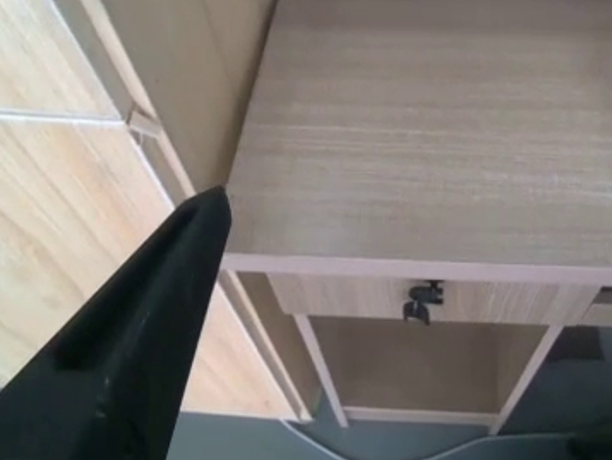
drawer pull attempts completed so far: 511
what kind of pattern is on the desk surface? Fine wood grain streaks
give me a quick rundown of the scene A wrist or gripper camera looks down at a wood-grain desk with a drawer and an open compartment below it. Lighter wooden panels stand on the left, and a dark pointed gripper finger reaches in from the lower left. The floor is grey-green with a pale cable running along it.
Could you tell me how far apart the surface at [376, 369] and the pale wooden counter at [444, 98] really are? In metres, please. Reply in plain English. I get 0.571 meters.
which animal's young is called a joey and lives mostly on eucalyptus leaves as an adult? Koala
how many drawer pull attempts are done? 511 attempts
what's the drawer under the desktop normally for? Storing small items
